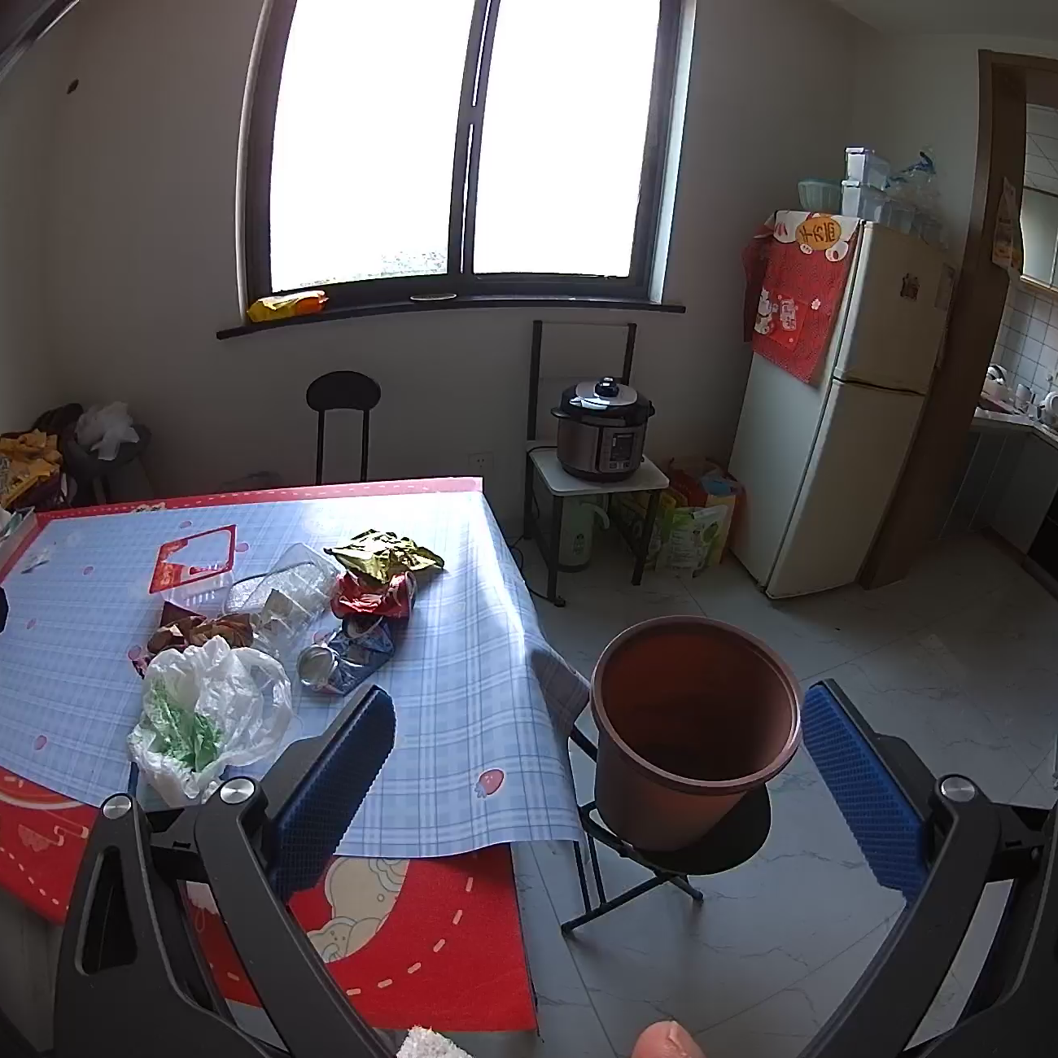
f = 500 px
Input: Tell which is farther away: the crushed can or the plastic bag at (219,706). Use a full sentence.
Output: As for the crushed can and the plastic bag at (219,706), the farther away is the crushed can.
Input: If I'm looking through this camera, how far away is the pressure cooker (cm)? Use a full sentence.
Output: The pressure cooker appears at a camera distance of 141.0 centimeters.
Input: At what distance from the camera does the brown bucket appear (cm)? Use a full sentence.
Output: The distance between the lens and the brown bucket is 70.4 centimeters.
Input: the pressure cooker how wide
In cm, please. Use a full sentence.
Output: The real-world width of the pressure cooker is close to 28.4 centimeters.
